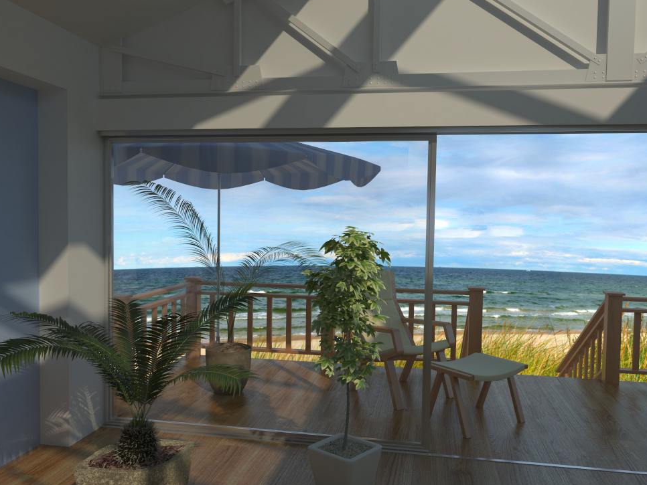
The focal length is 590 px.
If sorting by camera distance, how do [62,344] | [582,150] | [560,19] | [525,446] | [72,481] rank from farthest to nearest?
[582,150], [525,446], [560,19], [72,481], [62,344]

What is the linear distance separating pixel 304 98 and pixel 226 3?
31.7 inches

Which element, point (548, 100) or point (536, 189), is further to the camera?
point (536, 189)

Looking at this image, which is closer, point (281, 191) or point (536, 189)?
point (281, 191)

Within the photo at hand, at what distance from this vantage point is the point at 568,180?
9599 millimetres

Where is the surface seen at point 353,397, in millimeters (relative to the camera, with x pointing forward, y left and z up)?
(3777, -190, -986)

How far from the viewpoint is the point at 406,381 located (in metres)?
3.71

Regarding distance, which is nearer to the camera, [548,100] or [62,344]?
[62,344]

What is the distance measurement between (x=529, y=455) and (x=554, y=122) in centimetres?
203

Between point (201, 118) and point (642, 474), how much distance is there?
3.39m

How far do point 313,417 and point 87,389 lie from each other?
1.49 metres

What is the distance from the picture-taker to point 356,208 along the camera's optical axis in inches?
147

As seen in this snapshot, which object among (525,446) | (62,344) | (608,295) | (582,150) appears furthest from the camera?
(582,150)

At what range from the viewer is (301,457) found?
11.8 feet

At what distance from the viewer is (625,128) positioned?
11.0 ft

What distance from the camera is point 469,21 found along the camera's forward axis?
3533mm

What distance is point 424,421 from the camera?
12.1 feet

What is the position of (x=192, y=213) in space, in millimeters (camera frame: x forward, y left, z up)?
(3924, 865, 195)

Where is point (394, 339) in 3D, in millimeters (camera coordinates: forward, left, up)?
(3714, -442, -608)

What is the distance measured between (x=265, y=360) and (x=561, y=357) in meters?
7.34

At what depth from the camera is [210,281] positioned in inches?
154

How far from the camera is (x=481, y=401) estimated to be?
15.0ft

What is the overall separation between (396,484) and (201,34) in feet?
9.78
